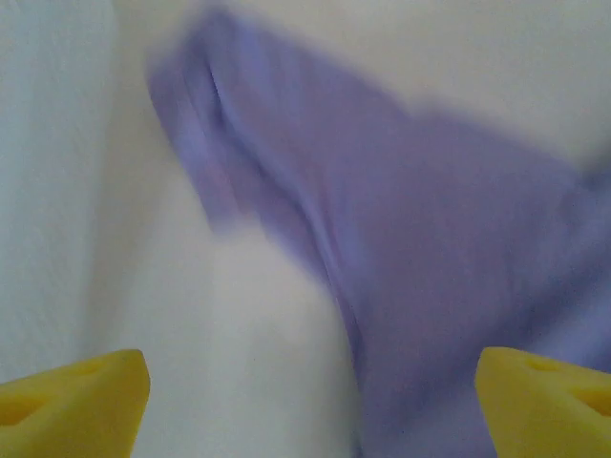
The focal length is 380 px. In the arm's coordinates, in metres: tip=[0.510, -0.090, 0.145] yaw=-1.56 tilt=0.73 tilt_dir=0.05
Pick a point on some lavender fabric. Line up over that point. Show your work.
Lavender fabric: at (454, 240)
Going straight down, the gripper lands at: (320, 351)
Gap right in the picture ≈ 0.077 m
Gap up in the picture ≈ 0.059 m
Picture right, in the arm's axes = (cos(yaw), sin(yaw)) = (cos(-1.56), sin(-1.56)) = (0.011, -1.000)
Picture up, in the arm's axes = (-sin(yaw), cos(yaw)) = (1.000, 0.011)
Move = gap right × picture right + gap up × picture up = 0.077 × (0.011, -1.000) + 0.059 × (1.000, 0.011) = (0.060, -0.076) m
Target = tip + move = (0.510, -0.090) + (0.060, -0.076) = (0.570, -0.166) m
Distance to move = √(0.060² + (-0.076)²) = 0.097 m
Lined up before the move (within 0.02 m)? 0.097 ≥ 0.02, so no
